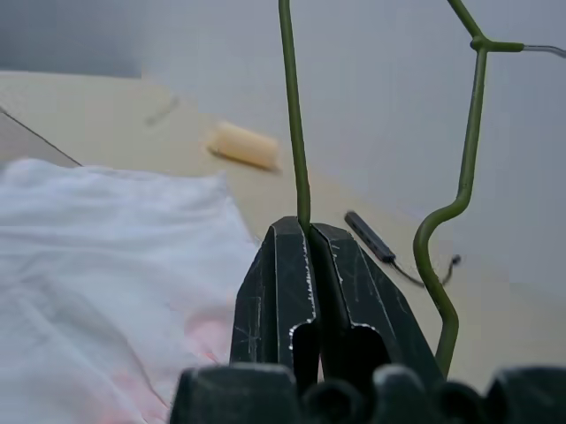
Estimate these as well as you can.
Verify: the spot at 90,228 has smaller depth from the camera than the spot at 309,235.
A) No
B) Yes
A)
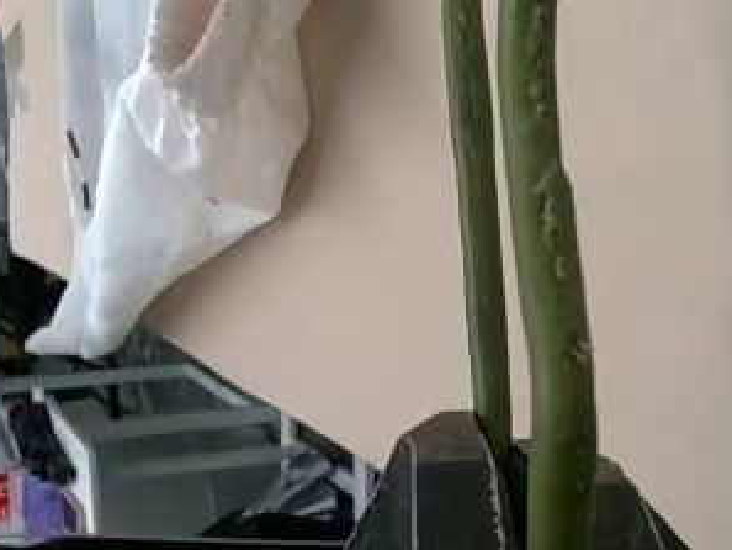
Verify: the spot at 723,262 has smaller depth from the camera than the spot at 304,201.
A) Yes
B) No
A)
